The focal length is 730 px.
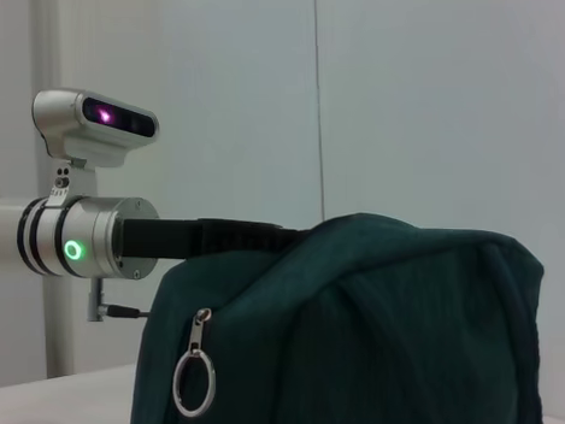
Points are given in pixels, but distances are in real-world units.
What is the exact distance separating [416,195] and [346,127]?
0.413ft

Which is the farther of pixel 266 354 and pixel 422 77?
pixel 422 77

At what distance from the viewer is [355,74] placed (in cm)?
83.2

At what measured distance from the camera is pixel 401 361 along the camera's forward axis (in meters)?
0.357

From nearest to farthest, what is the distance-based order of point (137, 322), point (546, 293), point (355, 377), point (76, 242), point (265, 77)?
1. point (355, 377)
2. point (76, 242)
3. point (546, 293)
4. point (265, 77)
5. point (137, 322)

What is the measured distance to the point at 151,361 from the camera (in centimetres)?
39.3

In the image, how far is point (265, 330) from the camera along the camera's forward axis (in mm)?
359

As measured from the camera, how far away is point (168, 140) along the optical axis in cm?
113.1

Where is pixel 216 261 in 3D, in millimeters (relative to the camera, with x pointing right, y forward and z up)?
(-36, 393, -27)

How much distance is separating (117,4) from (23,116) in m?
0.302

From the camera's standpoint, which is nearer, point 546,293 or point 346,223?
point 346,223

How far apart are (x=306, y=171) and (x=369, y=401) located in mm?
562

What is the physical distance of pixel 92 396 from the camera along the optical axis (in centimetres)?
80.7

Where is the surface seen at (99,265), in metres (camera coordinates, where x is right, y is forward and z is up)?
(-0.120, 0.476, -0.035)

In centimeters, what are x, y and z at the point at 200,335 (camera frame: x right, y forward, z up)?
(-4.2, 37.3, -6.3)

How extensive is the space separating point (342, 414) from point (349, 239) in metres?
0.089

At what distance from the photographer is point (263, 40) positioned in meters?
0.947

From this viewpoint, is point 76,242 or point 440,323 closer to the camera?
point 440,323

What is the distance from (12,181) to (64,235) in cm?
94.5

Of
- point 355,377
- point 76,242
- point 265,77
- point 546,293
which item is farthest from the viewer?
point 265,77

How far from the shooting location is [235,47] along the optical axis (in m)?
0.990

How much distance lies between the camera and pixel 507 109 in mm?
697

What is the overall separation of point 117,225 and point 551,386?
44.4cm
